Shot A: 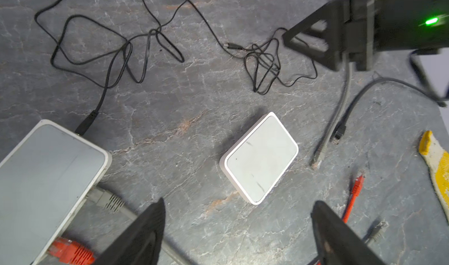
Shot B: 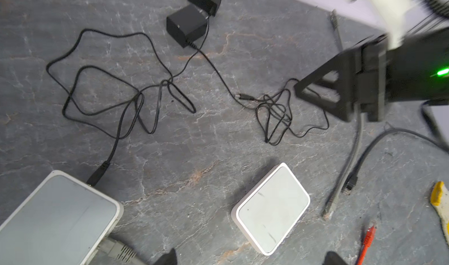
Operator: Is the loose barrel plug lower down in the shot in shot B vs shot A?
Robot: yes
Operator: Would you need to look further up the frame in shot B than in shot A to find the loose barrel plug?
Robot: no
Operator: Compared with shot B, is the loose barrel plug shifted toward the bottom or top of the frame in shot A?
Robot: top
